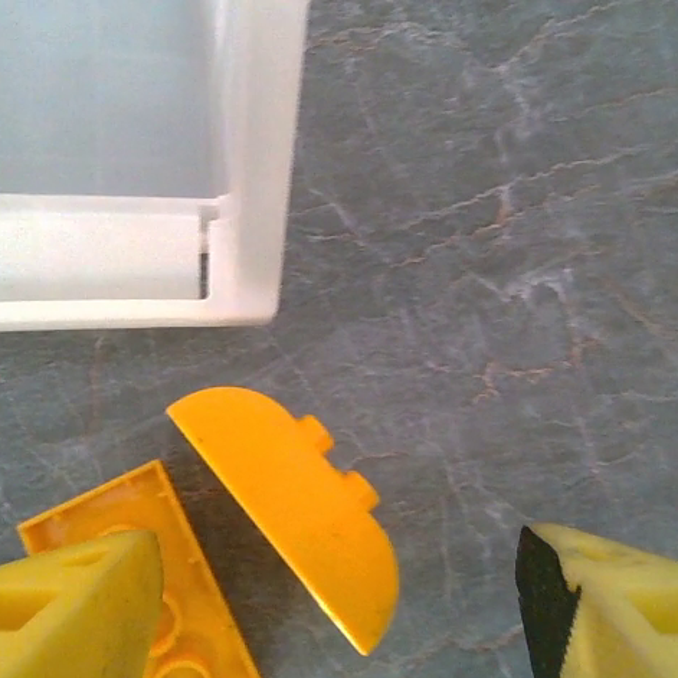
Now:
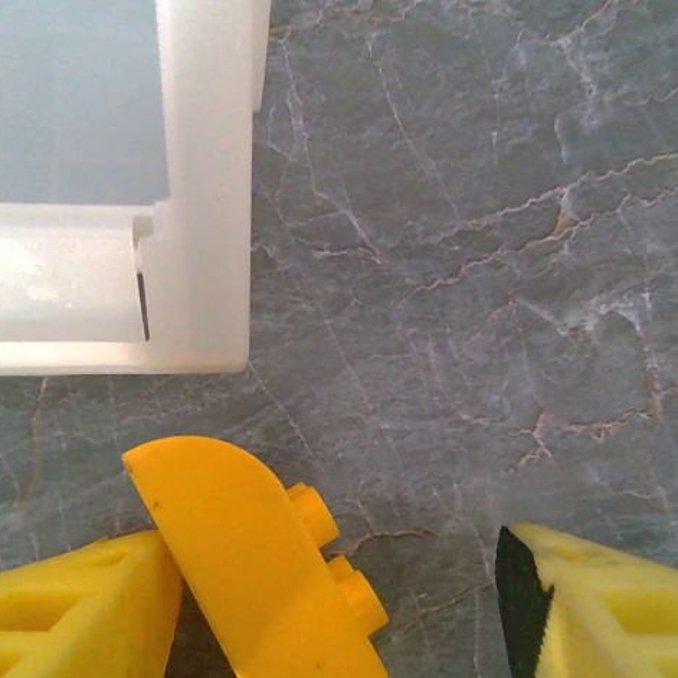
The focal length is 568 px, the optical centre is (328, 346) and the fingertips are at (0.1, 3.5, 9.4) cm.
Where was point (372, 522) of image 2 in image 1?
[362, 448]
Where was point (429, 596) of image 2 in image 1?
[407, 503]
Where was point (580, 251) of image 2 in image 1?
[517, 236]
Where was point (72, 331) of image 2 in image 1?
[142, 292]
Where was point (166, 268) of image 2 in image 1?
[225, 245]
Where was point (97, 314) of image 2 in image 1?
[162, 279]
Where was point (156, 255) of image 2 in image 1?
[217, 235]
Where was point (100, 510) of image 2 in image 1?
[148, 442]
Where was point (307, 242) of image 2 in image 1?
[304, 229]
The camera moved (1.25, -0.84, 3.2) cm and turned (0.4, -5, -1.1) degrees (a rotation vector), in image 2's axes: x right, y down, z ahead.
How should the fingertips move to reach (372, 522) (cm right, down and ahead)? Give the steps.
Same point in image 1: (362, 448)
Lens distortion: small
Corrected for the turn = (362, 448) rotated by (-0.4, 5, 1.1) degrees = (410, 454)
Disparity in y = 454 − 522 = -68 px
Pixels from centre = 454 − 346 = 108 px
Depth = (focal length × move down − pixels from centre × move ahead) ÷ disparity = (568 × (-0.84) − 108 × 3.2) ÷ (-68) = (-477.12 − 345.6) ÷ (-68) = -822.72 ÷ (-68) = 12.1 cm
Right of the camera = (x − centre x) × depth ÷ focal length = (372 − 328) × 12.1 ÷ 568 = 0.9 cm
Down from the camera = (y − centre y) × depth ÷ focal length = (522 − 346) × 12.1 ÷ 568 = 3.7 cm
Offset = (right, down, depth) − fingertips = (0.9, 3.7, 12.1) − (0.1, 3.5, 9.4) = (0.8, 0.2, 2.7) cm
Between the fingers? no
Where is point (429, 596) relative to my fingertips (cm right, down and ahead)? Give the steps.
Same point in image 1: (407, 503)
Lens distortion: small
Corrected for the turn = (407, 503) rotated by (-0.4, 5, 1.1) degrees = (455, 512)
Disparity in y = 512 − 596 = -84 px
Pixels from centre = 512 − 346 = 166 px
Depth = (focal length × move down − pixels from centre × move ahead) ÷ disparity = (568 × (-0.84) − 166 × 3.2) ÷ (-84) = (-477.12 − 531.2) ÷ (-84) = -1008.32 ÷ (-84) = 12.0 cm
Right of the camera = (x − centre x) × depth ÷ focal length = (429 − 328) × 12.0 ÷ 568 = 2.1 cm
Down from the camera = (y − centre y) × depth ÷ focal length = (596 − 346) × 12.0 ÷ 568 = 5.3 cm
Offset = (right, down, depth) − fingertips = (2.1, 5.3, 12.0) − (0.1, 3.5, 9.4) = (2.0, 1.8, 2.6) cm
Between the fingers? no
